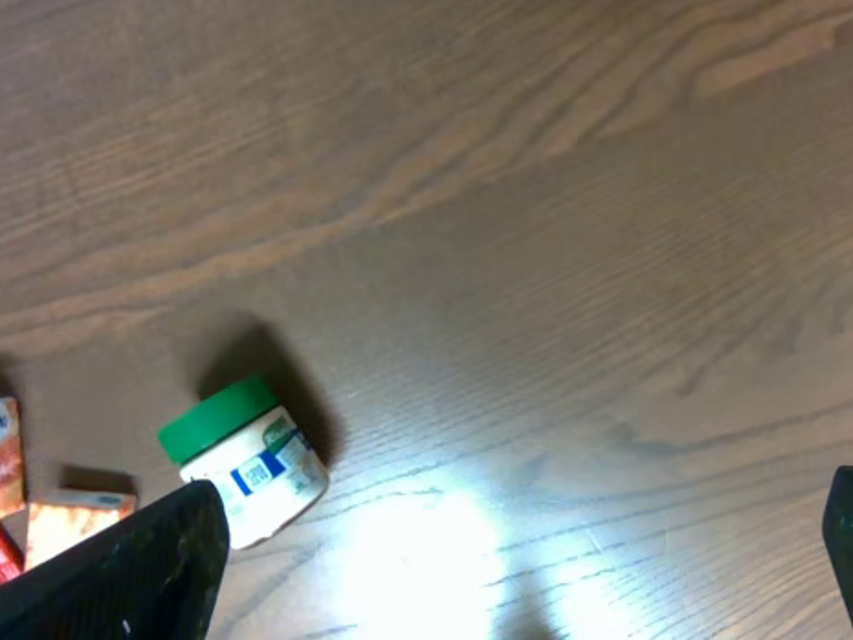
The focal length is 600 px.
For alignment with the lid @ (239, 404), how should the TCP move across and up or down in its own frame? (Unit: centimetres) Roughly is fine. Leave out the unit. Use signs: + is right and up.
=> (-16, -12)
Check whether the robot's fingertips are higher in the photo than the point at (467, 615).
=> yes
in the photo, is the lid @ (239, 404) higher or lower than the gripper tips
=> higher
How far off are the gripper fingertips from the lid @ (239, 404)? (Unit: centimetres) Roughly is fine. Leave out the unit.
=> 29
